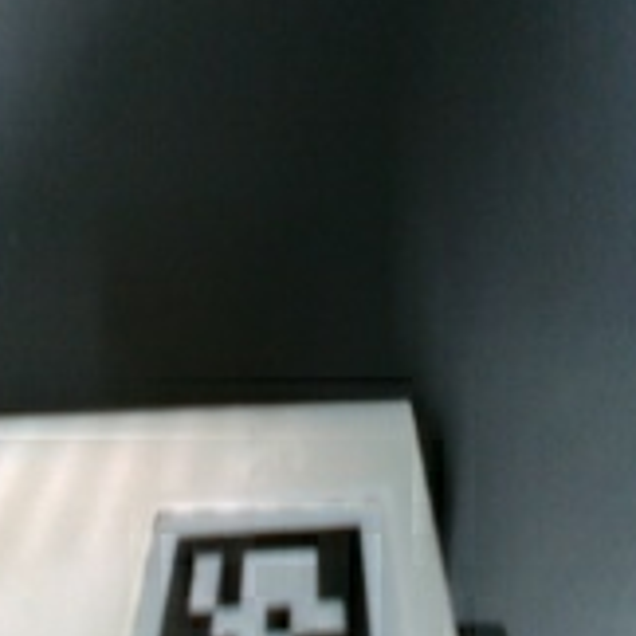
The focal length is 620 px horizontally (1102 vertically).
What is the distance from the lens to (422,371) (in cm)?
8.0

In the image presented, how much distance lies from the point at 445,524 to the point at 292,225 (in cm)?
3.1

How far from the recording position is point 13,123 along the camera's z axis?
0.075m

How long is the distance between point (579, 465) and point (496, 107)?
1.18 inches

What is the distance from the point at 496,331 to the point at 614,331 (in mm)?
15

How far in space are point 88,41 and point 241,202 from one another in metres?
0.020

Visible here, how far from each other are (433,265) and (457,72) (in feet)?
0.044

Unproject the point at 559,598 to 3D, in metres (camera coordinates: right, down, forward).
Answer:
(0.034, 0.022, 0.087)

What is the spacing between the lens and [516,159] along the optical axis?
74mm

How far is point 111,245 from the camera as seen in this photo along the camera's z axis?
7.8 centimetres

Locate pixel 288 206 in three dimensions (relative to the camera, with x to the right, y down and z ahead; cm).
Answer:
(-0.4, -0.8, 7.6)

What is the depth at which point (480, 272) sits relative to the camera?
7.7 centimetres

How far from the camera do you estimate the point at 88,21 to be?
7.2 cm

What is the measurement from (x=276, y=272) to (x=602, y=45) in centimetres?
4.1

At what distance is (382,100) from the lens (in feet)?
0.239

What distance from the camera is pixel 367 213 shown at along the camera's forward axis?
7.6 centimetres

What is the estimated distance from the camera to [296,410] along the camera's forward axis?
0.081 m

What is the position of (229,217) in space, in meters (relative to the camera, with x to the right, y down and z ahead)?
(-0.011, -0.007, 0.077)
